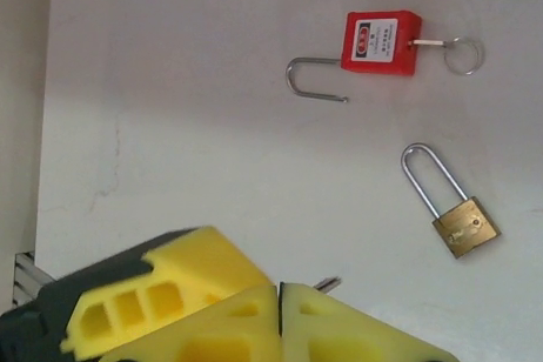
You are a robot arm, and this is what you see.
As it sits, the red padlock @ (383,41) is 2.1 cm tall.
